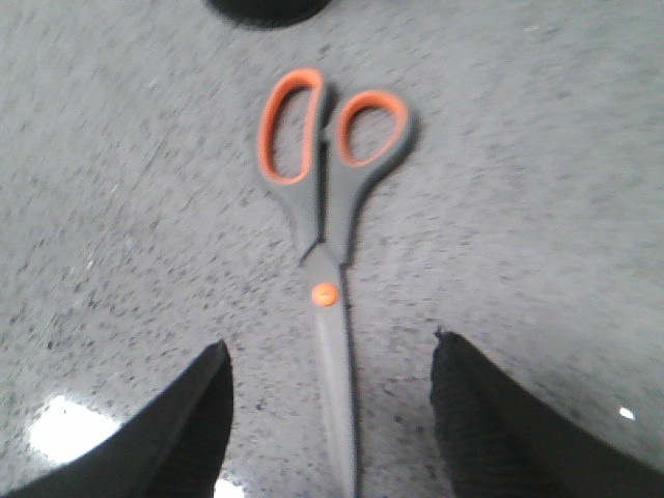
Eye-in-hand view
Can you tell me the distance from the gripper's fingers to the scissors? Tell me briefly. About 0.130 metres straight-line.
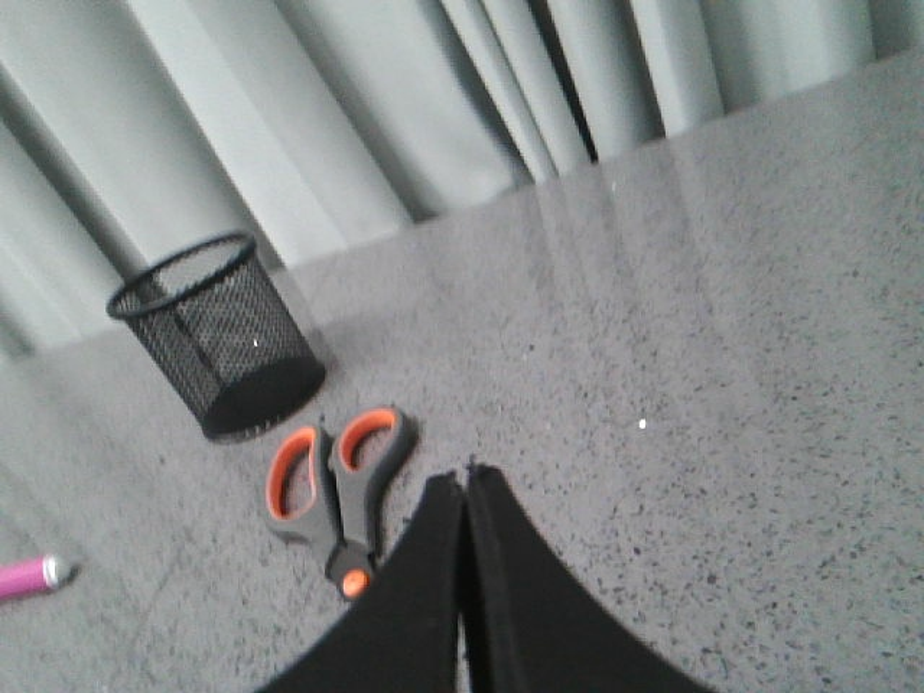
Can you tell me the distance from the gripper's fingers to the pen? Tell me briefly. About 0.335 metres straight-line.
